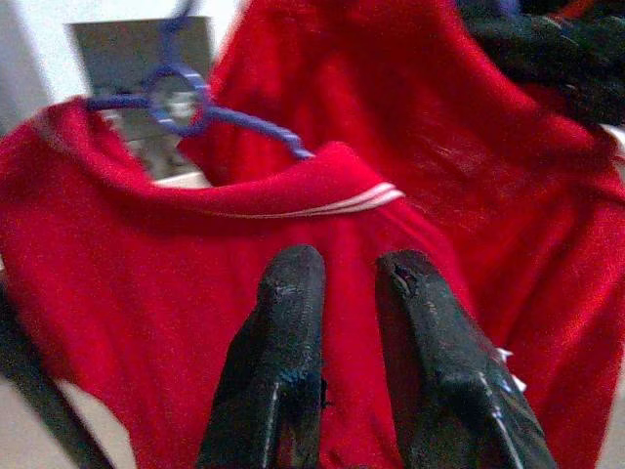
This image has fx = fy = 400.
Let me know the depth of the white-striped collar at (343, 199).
It's 205 millimeters away.
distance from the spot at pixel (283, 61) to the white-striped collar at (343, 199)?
~114 millimeters
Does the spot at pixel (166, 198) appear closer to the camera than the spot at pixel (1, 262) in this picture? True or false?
true
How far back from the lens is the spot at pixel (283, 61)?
About 257 millimeters from the camera.
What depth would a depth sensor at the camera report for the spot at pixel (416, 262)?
Maybe 80 millimeters.
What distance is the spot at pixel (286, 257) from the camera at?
Roughly 86 millimeters from the viewpoint.
